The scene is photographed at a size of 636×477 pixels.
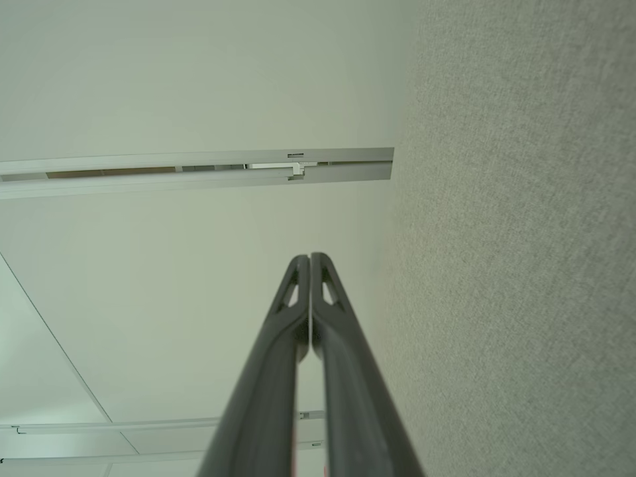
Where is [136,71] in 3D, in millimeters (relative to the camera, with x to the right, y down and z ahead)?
(-349, -322, 603)

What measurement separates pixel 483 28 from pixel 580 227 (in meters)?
0.144

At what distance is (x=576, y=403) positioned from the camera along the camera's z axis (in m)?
0.159

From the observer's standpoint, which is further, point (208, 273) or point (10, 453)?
point (10, 453)

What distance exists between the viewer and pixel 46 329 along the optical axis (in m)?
0.905

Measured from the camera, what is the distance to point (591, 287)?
0.485ft

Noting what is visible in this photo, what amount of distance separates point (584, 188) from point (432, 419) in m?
0.249

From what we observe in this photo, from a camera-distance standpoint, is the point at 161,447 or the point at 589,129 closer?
the point at 589,129

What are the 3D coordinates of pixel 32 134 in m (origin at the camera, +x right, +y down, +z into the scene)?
(-0.607, -0.222, 0.645)

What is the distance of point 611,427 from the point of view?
0.468ft

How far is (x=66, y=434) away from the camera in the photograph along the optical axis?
3.907 feet

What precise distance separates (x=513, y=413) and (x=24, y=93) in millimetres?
903

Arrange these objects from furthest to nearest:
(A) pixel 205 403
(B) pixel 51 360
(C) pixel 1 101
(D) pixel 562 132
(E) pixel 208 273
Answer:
(A) pixel 205 403 → (B) pixel 51 360 → (E) pixel 208 273 → (C) pixel 1 101 → (D) pixel 562 132

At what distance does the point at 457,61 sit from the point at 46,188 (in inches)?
33.85

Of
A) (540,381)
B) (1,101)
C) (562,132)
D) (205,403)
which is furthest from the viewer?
(205,403)

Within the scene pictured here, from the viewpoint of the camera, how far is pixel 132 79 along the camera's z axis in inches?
23.99

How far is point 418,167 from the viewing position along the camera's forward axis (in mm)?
325

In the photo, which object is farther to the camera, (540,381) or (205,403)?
(205,403)

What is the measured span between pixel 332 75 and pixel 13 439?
1.769 m

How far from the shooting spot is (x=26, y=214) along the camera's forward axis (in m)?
0.737

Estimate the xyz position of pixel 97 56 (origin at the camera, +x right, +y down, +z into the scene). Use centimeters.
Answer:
(-41.6, -34.4, 58.2)

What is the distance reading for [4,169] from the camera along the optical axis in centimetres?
66.4
